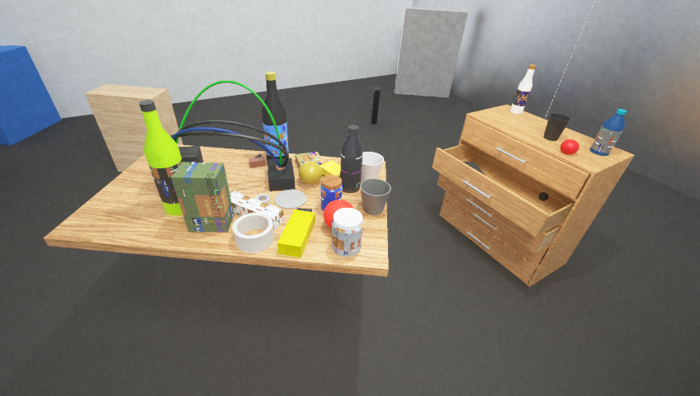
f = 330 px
Input: What's the as-the-crow-flies distance from the spot at 180,188 to the coaster located at 290,199? Roughly is fine.
Output: roughly 30 centimeters
Input: Say whether the coaster located at 290,199 sits closer to the lens than the jar located at 347,232 does.
Output: No
Input: How much distance separates the camera from the box located at 255,206? Roughly is fine.
Output: 88 centimeters from the camera.
Input: How much farther than the spot at 180,188 is the spot at 520,91 from the camera? Roughly is fine.
Output: About 86 centimeters.
